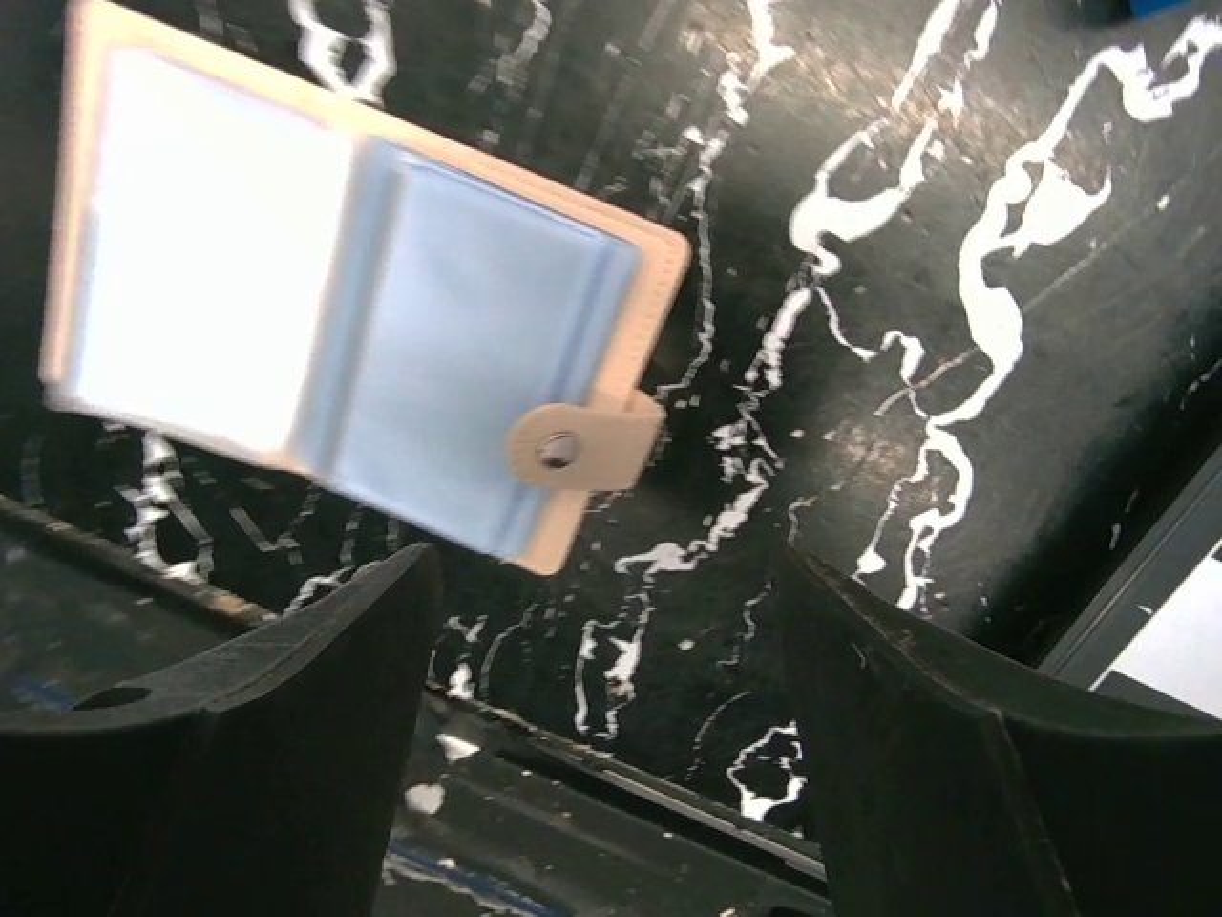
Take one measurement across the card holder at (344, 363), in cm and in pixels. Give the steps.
Real size ~ 10.2 cm
Edges: (278, 468), (397, 119)
Apparent size = sqrt((397 - 278)**2 + (468 - 119)**2) = 369 px
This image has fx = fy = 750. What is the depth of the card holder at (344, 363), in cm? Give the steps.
Depth = focal length * real size / apparent size = 750 * 10.2 / 369 = 20.7 cm
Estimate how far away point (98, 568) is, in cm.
25.9
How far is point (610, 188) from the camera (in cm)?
18.4
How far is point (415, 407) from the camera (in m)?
0.204
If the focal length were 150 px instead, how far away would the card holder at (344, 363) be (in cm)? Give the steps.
Depth = focal length * real size / apparent size = 150 * 10.2 / 369 = 4.1 cm
